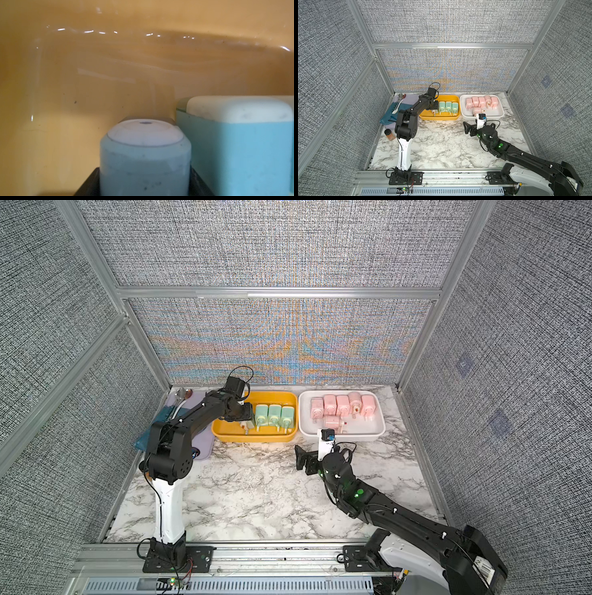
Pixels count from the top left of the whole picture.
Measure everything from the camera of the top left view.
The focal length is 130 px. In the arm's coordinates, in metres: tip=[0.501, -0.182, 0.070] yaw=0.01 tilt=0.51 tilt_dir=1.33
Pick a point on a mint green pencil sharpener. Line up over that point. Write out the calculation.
Mint green pencil sharpener: pixel (144, 162)
Where the gripper would land: (142, 173)
Error right in the image ≈ -0.004 m
Error up in the image ≈ 0.021 m
Image right, in the arm's axes = (cos(yaw), sin(yaw)) = (cos(0.01), sin(0.01)) = (1.000, 0.010)
Image up, in the arm's axes = (-sin(yaw), cos(yaw)) = (-0.010, 1.000)
Move = error right × image right + error up × image up = -0.004 × (1.000, 0.010) + 0.021 × (-0.010, 1.000) = (-0.004, 0.021) m
New position = tip + move = (0.501, -0.182) + (-0.004, 0.021) = (0.497, -0.161) m
Distance to move = √((-0.004)² + 0.021²) = 0.021 m
Already lined up (within 0.02 m)? 0.021 ≥ 0.02, so no
